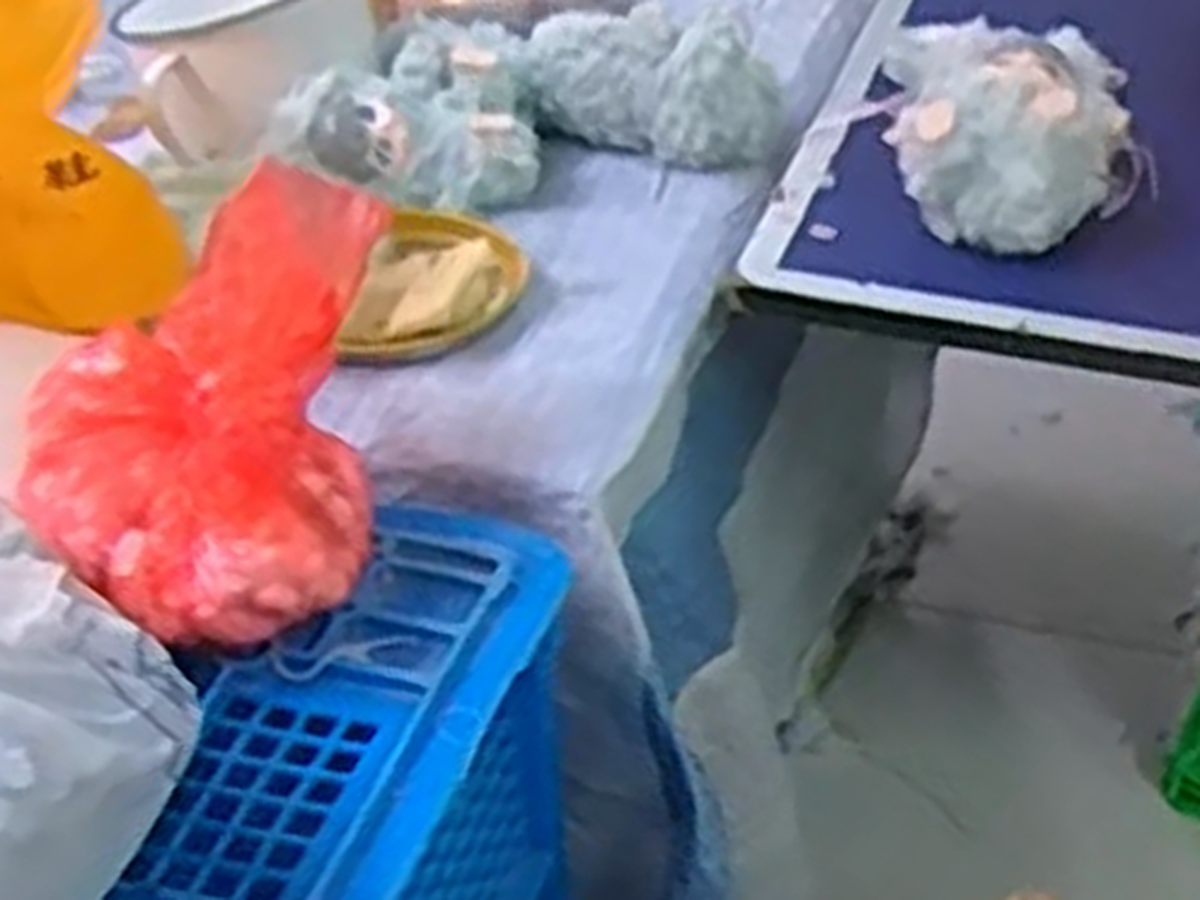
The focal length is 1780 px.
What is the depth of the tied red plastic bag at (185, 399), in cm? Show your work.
Edges: (259, 163), (259, 651)
True size ≈ 20.2 cm
Apparent size = 651 − 163 = 488 px
Depth = focal length × true size ÷ apparent size = 1780 × 20.2 ÷ 488 = 73.7 cm
